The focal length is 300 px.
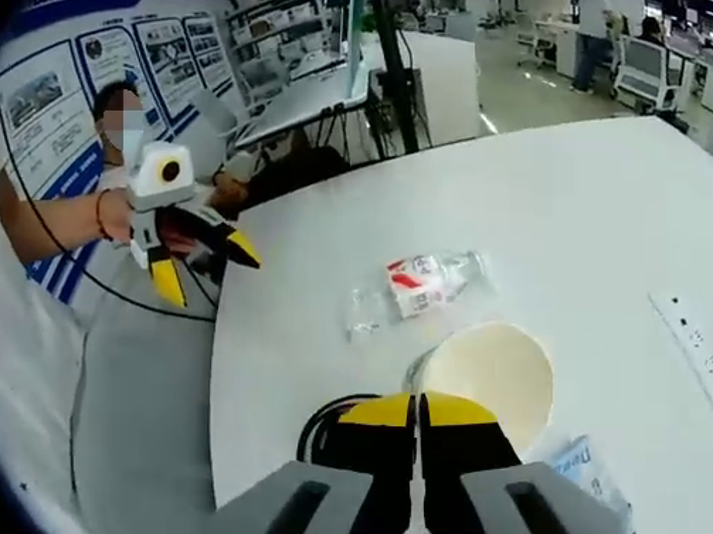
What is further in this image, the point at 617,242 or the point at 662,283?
the point at 617,242

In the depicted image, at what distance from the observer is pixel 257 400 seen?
316 mm

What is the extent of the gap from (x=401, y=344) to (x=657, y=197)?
507 millimetres

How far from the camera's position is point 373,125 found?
184.6cm

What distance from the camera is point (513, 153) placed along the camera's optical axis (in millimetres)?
482

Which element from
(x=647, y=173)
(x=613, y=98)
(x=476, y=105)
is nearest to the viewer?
(x=647, y=173)

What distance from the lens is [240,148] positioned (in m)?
0.520

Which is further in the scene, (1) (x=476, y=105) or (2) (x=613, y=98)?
(2) (x=613, y=98)

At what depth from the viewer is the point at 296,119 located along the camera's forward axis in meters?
0.484

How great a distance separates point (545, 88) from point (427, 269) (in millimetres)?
3563

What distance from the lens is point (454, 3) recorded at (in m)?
3.543

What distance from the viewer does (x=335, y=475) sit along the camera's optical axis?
57 millimetres

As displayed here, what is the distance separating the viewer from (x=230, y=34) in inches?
117.37

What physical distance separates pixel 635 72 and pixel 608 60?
100.4cm

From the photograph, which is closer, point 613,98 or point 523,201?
point 523,201

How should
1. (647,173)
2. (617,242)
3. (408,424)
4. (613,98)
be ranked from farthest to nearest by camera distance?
(613,98)
(647,173)
(617,242)
(408,424)

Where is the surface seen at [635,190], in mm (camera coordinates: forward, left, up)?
(335, -474, 133)

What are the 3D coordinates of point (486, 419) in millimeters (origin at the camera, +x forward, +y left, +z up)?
(76, -37, -47)

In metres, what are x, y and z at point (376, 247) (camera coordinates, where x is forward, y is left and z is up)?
(0.420, -0.028, 0.028)

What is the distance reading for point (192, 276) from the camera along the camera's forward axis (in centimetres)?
42.7

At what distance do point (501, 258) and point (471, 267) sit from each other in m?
0.071

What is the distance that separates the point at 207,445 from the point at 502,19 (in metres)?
5.942

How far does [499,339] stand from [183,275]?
1.466 ft
